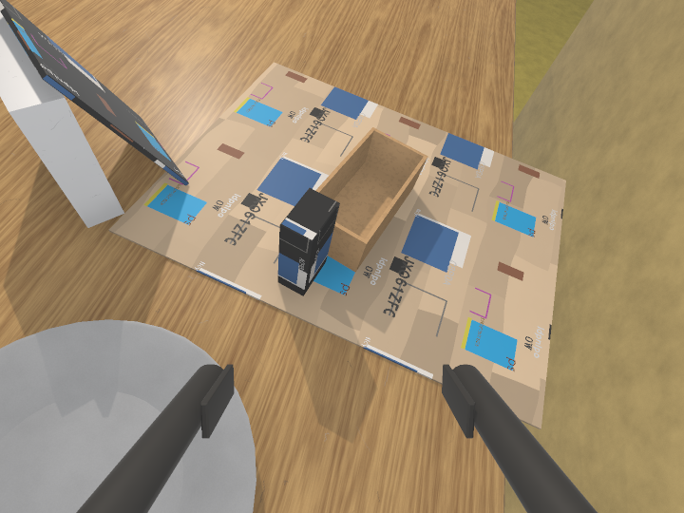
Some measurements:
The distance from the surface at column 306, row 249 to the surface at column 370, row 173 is 17.6 cm.
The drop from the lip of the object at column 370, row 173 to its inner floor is 4.3 cm.
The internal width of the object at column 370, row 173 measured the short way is 5.6 cm.
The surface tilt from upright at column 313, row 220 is 90°.
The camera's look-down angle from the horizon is 57°.
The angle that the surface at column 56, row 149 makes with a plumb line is 0°.
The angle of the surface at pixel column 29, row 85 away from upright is 90°.
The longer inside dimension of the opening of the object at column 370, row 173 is 12.1 cm.
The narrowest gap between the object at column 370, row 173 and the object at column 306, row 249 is 0.7 cm.
